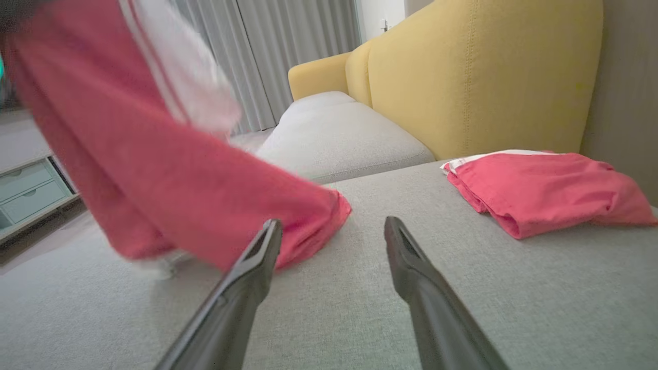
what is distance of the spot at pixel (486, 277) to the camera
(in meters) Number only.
0.212
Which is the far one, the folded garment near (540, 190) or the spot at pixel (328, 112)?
spot at pixel (328, 112)
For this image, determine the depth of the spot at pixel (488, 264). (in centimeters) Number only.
22.3
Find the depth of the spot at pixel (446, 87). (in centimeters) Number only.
56.0
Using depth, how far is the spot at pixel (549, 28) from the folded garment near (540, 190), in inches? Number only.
16.5
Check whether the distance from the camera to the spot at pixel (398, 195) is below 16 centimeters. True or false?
False
